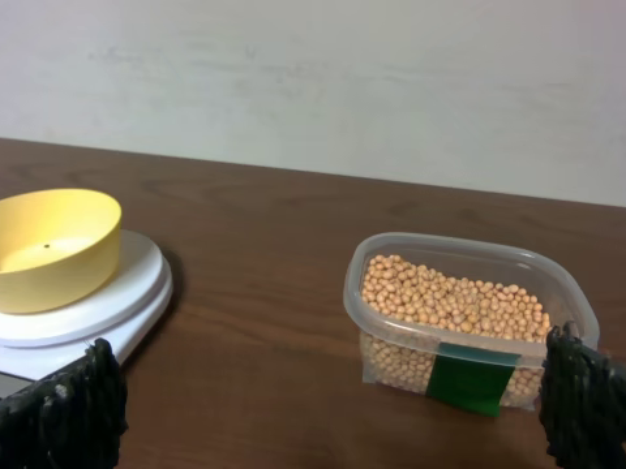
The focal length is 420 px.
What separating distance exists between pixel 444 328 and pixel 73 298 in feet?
0.825

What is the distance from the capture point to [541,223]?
50.2cm

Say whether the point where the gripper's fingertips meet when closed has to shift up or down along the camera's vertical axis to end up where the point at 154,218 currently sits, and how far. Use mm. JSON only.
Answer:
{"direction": "up", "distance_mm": 53}

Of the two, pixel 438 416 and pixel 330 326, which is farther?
pixel 330 326

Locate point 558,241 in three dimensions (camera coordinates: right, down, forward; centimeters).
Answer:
(27.6, 0.8, 46.5)

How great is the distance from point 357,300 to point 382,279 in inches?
1.51

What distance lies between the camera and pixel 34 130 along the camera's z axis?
0.677 metres

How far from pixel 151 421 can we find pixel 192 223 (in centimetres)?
25.3

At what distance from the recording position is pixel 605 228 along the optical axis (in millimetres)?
494

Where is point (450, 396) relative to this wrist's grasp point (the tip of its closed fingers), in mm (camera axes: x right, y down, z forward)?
(89, 73, 182)

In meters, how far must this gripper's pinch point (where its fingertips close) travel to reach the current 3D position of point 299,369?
0.222

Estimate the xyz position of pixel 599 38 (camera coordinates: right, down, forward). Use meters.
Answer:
(0.320, -0.220, 0.460)

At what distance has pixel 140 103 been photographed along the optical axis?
616 millimetres

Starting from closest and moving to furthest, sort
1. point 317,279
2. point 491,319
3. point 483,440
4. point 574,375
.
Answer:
point 574,375
point 483,440
point 491,319
point 317,279

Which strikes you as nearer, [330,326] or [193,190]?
[330,326]

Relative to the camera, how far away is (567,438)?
0.258 feet

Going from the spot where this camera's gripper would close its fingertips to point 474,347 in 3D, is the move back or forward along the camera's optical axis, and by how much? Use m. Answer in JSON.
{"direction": "forward", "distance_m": 0.146}

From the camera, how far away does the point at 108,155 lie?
0.649 meters

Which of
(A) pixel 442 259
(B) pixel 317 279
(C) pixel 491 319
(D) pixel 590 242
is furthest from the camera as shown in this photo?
(D) pixel 590 242

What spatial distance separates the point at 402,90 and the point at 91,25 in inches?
16.78

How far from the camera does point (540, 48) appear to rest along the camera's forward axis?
0.477 meters

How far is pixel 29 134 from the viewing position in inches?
26.87

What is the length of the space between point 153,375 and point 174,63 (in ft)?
1.442

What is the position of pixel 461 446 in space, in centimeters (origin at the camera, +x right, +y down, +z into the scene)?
(9.1, 13.1, 25.7)

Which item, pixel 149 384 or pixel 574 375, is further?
pixel 149 384

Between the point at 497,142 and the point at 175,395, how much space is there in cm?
47.3

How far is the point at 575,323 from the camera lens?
10.42 inches
